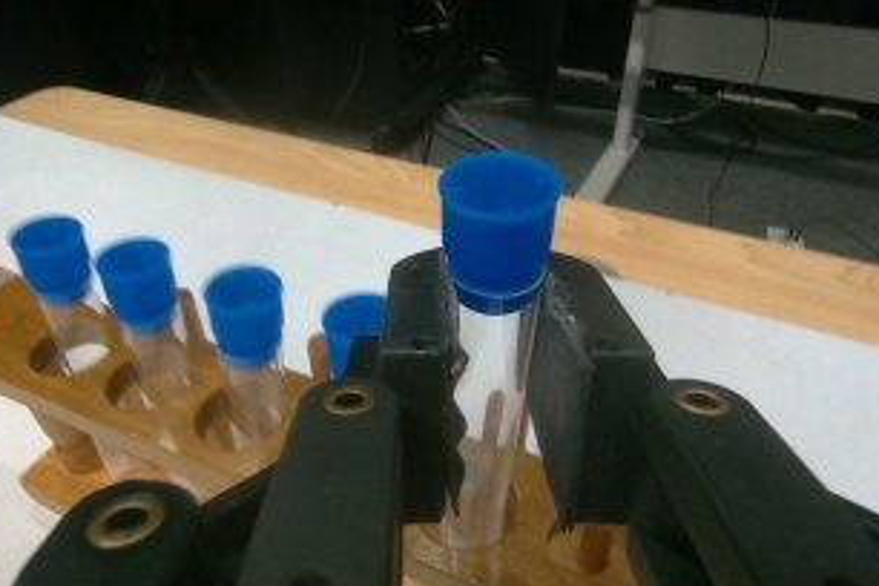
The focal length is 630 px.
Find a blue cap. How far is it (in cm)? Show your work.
Location: (501, 188)
Edges: (501, 153), (501, 311)
Apparent size = 311 − 153 = 158 px
Physical size ≈ 1.9 cm
Distance = focal length × physical size / apparent size = 630 × 1.9 / 158 = 7.6 cm
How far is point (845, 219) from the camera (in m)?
1.457
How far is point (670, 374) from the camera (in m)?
0.273
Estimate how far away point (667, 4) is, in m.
1.491
